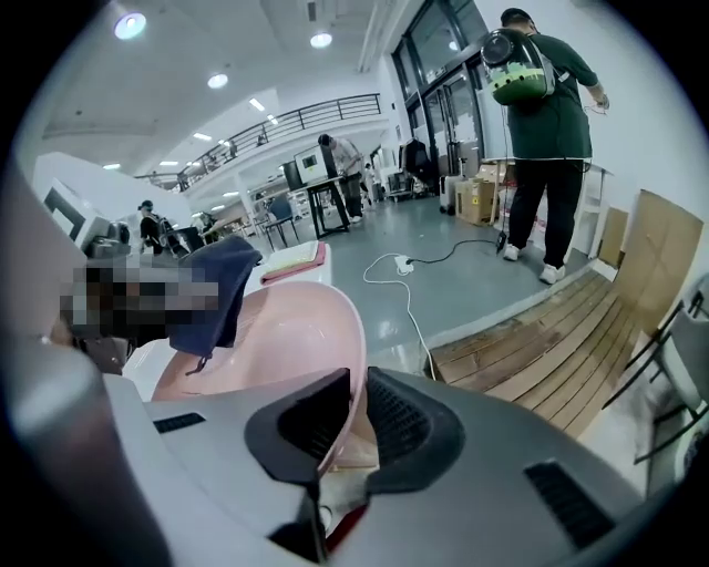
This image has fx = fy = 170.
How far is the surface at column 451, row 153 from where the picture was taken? Maybe 2686 millimeters.
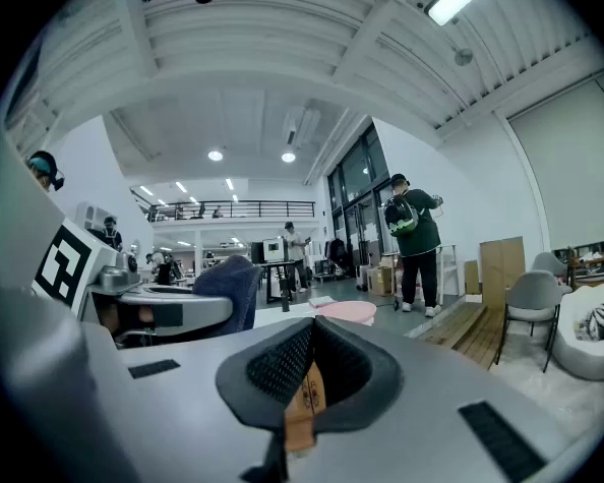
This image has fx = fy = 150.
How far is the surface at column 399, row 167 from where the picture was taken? Maybe 2739 millimeters.
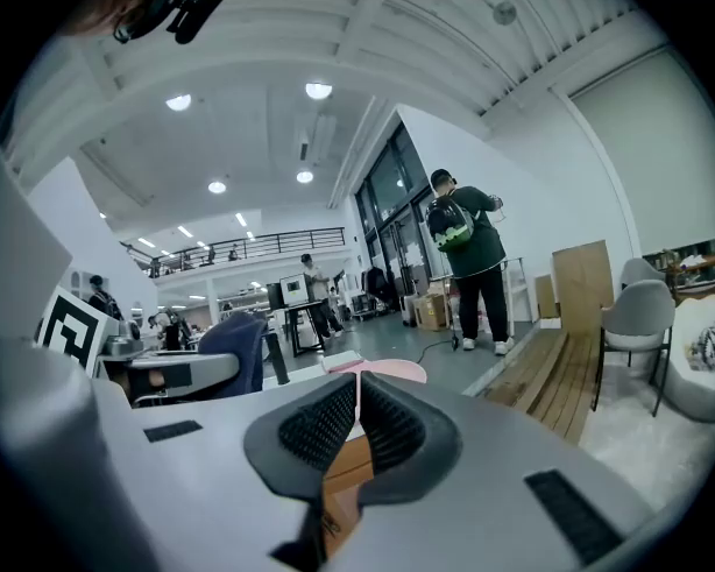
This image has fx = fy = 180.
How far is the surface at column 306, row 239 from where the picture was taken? Maybe 6360 millimeters.
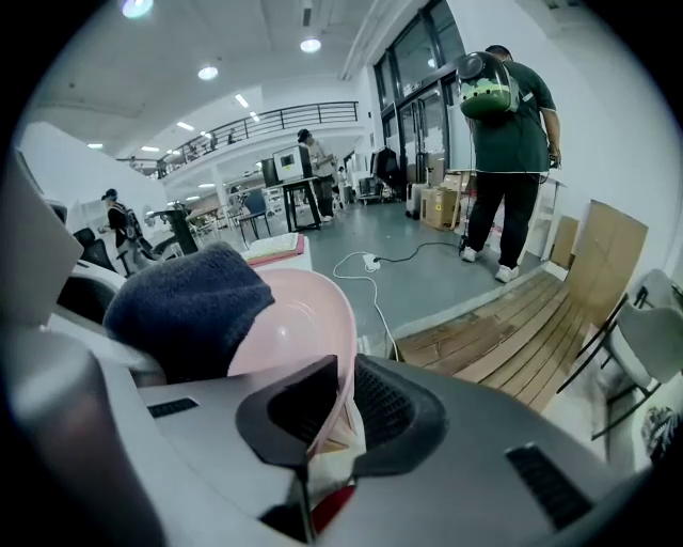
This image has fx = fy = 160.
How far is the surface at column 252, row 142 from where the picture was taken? Maybe 3879 millimeters.
